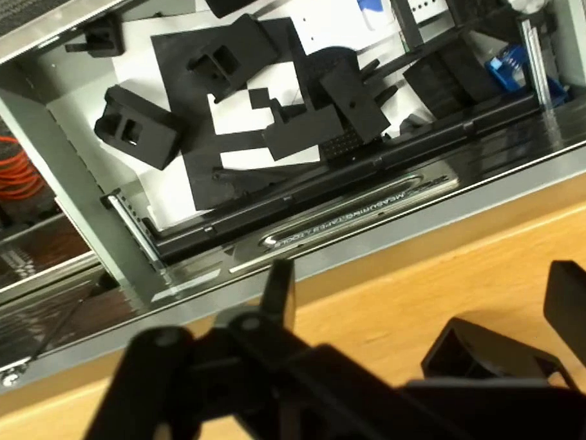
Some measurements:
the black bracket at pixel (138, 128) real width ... 5.5 cm
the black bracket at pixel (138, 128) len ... 8.4 cm
